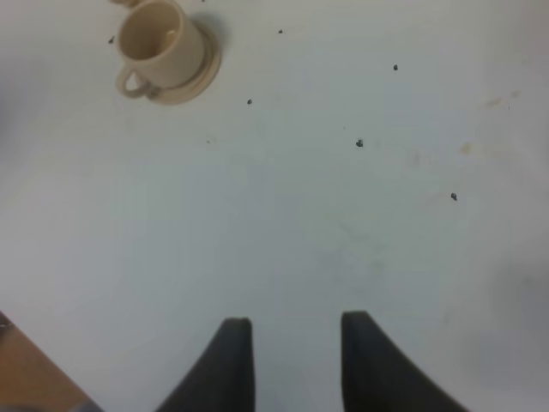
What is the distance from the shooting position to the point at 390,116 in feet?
1.15

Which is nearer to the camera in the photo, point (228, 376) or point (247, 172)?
point (228, 376)

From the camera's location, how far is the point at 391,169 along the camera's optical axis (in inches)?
13.35

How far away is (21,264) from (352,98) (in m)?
0.28

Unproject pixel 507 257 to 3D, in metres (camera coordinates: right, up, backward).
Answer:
(0.134, -0.030, -0.305)

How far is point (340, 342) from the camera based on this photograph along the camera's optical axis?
318mm

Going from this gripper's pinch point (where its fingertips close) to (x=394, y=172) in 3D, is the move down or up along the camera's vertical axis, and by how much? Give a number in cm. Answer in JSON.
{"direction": "up", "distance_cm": 5.2}

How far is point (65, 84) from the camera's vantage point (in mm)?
446

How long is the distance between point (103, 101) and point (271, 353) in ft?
0.81

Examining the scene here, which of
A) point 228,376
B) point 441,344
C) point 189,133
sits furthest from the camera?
point 189,133

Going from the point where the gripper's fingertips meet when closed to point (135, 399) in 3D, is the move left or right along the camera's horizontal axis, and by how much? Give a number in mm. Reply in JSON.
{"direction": "left", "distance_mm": 95}

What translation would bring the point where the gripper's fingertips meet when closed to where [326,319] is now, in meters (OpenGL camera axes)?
(0.028, -0.040, -0.204)

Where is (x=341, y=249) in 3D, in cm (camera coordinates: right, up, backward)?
(4.2, -2.7, -33.4)

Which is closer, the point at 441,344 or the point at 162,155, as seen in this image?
the point at 441,344

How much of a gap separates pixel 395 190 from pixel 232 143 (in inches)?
4.85

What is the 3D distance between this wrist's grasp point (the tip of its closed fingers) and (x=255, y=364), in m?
0.22

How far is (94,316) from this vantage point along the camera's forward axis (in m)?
0.38

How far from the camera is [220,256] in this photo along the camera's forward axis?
1.175ft

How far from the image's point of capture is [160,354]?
35.1cm

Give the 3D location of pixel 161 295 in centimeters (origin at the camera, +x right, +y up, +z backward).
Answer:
(-8.0, -6.2, -36.4)

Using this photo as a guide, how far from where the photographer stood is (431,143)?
1.104 feet

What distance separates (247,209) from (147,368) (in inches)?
4.95

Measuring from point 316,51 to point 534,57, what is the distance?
0.14 metres

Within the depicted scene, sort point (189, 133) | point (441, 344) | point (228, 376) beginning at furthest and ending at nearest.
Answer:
point (189, 133) → point (441, 344) → point (228, 376)

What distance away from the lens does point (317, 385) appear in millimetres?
314

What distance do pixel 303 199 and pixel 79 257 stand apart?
176mm
